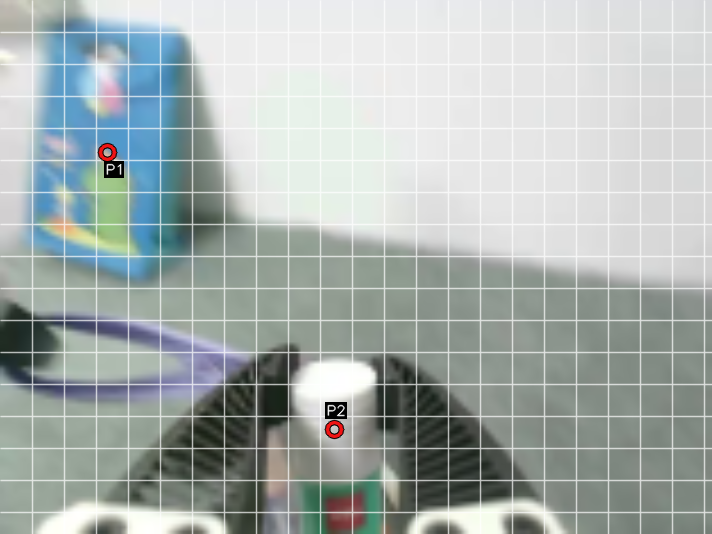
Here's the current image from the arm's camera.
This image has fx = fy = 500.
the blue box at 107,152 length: 269 millimetres
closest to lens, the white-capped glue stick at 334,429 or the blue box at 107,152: the white-capped glue stick
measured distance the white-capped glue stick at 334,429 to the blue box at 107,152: 554 millimetres
